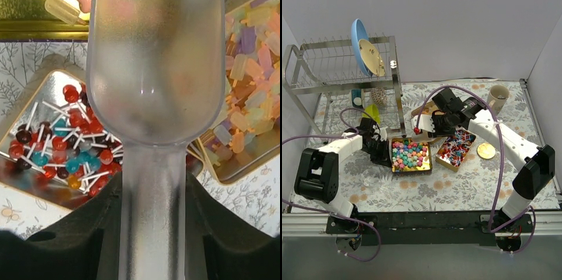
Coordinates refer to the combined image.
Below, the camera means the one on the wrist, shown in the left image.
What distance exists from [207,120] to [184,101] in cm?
1.1

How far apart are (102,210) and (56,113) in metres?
0.230

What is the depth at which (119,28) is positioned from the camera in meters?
0.101

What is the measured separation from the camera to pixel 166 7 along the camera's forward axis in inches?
3.91

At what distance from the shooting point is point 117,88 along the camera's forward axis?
10.3 cm

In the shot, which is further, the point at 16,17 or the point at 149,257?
the point at 16,17

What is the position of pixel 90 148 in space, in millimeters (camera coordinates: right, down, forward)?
(-50, 9, 318)

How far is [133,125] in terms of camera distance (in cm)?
10.4

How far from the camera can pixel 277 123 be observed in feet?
1.255

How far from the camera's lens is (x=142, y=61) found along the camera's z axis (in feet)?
0.330

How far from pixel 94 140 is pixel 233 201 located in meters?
0.246

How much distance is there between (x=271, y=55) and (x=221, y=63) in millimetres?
260

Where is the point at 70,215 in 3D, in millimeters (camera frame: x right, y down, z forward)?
(-20, 22, 92)

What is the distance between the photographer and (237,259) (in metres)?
0.045

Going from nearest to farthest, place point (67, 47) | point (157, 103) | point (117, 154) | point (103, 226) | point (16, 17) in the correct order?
point (103, 226) → point (157, 103) → point (16, 17) → point (67, 47) → point (117, 154)

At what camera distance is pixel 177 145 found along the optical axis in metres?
0.109

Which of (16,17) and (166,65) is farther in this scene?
(16,17)
